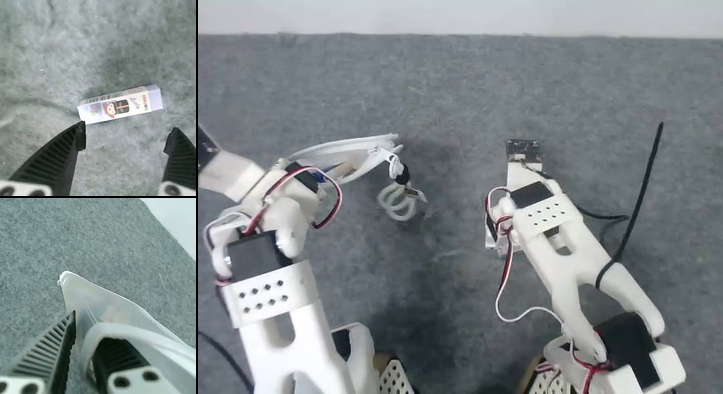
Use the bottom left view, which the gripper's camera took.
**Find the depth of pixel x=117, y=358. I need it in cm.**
9.3

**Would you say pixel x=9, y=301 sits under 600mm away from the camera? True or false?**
true

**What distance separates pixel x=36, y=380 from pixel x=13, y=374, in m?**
0.015

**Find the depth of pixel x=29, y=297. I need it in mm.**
261

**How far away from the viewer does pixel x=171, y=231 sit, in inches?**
16.8

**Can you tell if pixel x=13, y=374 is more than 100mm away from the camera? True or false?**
false

